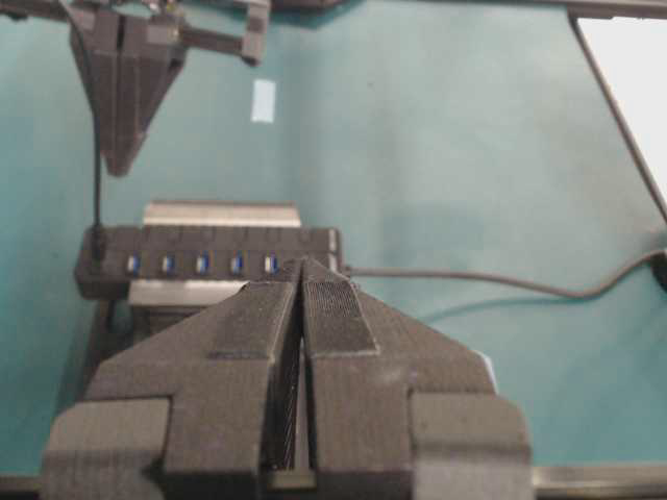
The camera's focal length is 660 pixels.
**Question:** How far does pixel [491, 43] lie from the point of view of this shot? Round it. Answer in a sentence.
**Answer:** The depth is 65 cm.

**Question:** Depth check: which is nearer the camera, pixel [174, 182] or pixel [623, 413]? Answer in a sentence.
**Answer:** Pixel [623, 413] sits closer.

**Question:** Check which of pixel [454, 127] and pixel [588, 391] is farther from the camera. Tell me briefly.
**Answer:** Farther: pixel [454, 127]

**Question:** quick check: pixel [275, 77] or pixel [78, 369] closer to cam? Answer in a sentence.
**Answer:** Pretty sure it's pixel [78, 369].

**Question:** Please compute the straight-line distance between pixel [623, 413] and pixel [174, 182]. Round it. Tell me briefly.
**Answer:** ~35 cm

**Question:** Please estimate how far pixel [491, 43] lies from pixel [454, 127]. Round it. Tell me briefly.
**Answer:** Around 14 cm, point to point.

